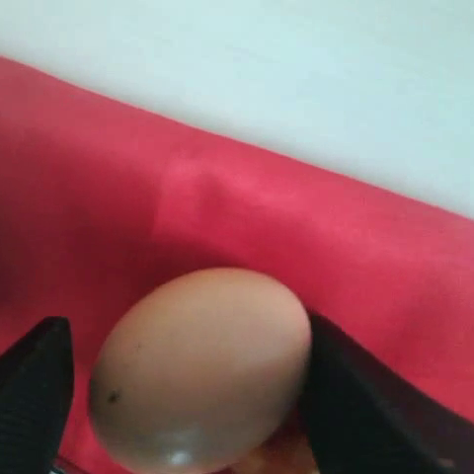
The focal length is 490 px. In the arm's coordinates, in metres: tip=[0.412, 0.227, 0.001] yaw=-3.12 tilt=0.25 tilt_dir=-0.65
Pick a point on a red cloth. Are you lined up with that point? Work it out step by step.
Red cloth: at (101, 197)
Spot straight below the gripper: (181, 347)
Error right in the picture ≈ -0.023 m
Error up in the picture ≈ 0.035 m
Picture right, in the arm's axes = (cos(yaw), sin(yaw)) = (cos(-3.12), sin(-3.12)) = (-1.000, -0.022)
Picture up, in the arm's axes = (-sin(yaw), cos(yaw)) = (0.022, -1.000)
Move = error right · picture right + error up · picture up = -0.023 · (-1.000, -0.022) + 0.035 · (0.022, -1.000) = (0.024, -0.034) m
Target = tip + move = (0.412, 0.227) + (0.024, -0.034) = (0.436, 0.193) m
Length of the move = √(0.024² + (-0.034)²) = 0.042 m
Lined up (within 0.02 m)? 0.042 ≥ 0.02, so no
